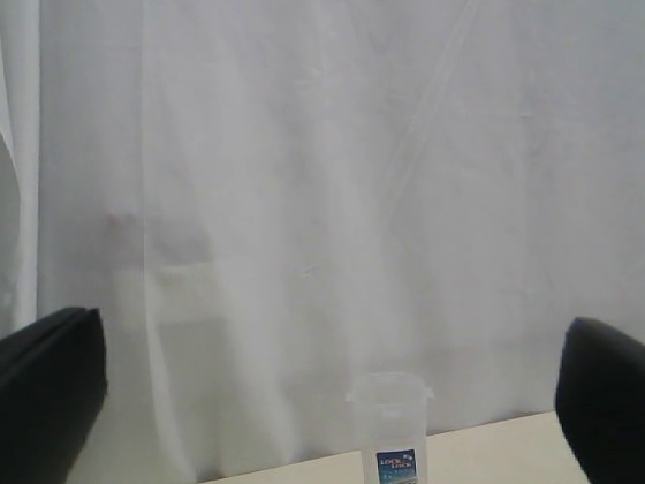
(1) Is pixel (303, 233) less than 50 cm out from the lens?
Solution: No.
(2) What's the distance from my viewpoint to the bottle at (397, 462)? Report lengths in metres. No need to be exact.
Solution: Approximately 0.57 m.
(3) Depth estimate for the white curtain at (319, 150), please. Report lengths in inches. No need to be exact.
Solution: Approximately 29 in.
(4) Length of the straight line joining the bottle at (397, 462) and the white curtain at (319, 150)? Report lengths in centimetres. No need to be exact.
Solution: Approximately 39 cm.
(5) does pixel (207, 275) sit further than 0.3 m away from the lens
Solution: Yes.
